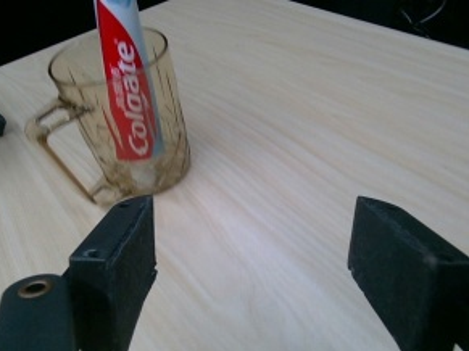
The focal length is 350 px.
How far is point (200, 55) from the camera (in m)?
0.42
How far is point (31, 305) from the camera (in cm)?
6.0
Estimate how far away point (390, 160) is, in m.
0.27
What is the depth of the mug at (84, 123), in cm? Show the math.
True span ≈ 10.0 cm
Opposite edges: (28, 135), (179, 104)
Span in the image = √((179 - 28)² + (135 - 104)²) = 154 px
Depth = focal length × true span / span in the image = 350 × 10.0 / 154 = 22.7 cm
